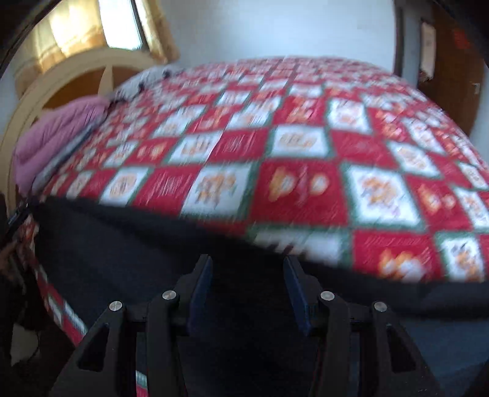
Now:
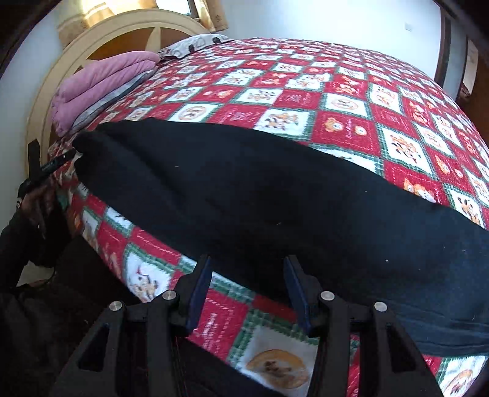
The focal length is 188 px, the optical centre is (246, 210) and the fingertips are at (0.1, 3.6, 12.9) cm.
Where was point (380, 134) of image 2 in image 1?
[347, 182]
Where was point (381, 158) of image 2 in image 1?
[349, 229]
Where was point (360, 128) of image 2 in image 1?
[318, 180]
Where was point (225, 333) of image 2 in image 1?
out of view
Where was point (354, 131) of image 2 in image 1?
[309, 187]
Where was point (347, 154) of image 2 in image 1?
[300, 236]
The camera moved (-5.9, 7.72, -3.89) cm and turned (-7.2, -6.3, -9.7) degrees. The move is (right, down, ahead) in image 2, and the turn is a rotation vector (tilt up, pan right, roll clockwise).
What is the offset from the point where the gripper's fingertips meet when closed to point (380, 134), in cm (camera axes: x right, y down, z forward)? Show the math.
In image 1: (347, 182)
Lens distortion: too large to triangulate
Depth ≈ 20.4 cm
Right of the camera ≈ 19.4 cm
Down from the camera ≈ -10.9 cm
From the fingertips = (right, down, depth) − fingertips = (19.4, -10.9, 20.4) − (0.1, 3.6, 12.9) = (19.3, -14.5, 7.5) cm
Between the fingers? no
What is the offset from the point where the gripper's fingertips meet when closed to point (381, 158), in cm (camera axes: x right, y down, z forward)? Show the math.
In image 1: (349, 229)
Lens distortion: too large to triangulate
Depth ≈ 17.7 cm
Right of the camera ≈ 16.2 cm
Down from the camera ≈ -6.2 cm
From the fingertips = (right, down, depth) − fingertips = (16.2, -6.2, 17.7) − (0.1, 3.6, 12.9) = (16.1, -9.8, 4.8) cm
Between the fingers? no
